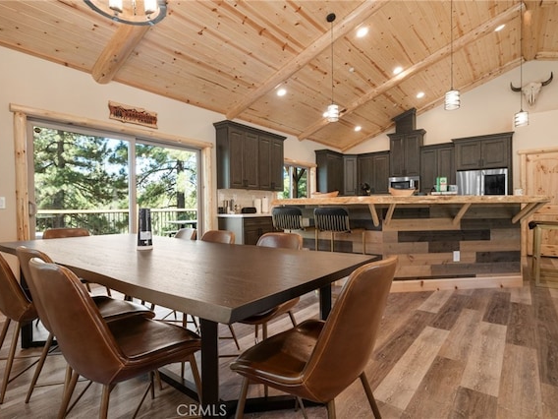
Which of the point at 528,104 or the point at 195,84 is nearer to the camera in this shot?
the point at 195,84

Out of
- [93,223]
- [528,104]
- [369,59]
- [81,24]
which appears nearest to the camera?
[81,24]

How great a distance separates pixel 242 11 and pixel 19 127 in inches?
106

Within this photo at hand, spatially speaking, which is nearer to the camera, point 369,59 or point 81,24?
point 81,24

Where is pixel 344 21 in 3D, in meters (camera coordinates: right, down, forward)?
(0.86, -2.46, 3.92)

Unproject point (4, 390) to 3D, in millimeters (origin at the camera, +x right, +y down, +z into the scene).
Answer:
(-1513, 1000, 1682)

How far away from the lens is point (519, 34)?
17.8 ft

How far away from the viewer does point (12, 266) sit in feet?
10.7

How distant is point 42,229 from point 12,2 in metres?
2.27

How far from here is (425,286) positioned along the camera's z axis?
11.8 feet

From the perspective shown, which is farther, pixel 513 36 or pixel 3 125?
pixel 513 36

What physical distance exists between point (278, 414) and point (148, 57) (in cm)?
395

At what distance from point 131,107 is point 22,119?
1.20 meters

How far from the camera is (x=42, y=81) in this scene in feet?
10.9

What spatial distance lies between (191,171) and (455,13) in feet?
15.6

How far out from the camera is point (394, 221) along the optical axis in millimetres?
3565

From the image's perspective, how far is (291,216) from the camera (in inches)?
142

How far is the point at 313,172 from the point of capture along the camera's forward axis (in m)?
7.49

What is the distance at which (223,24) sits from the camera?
11.6 feet

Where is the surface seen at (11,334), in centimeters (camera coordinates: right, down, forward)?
(-221, 104, 252)

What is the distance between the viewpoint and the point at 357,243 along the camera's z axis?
12.2ft

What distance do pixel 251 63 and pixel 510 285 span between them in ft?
14.7

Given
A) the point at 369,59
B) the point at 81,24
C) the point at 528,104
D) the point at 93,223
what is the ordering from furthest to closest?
1. the point at 528,104
2. the point at 369,59
3. the point at 93,223
4. the point at 81,24
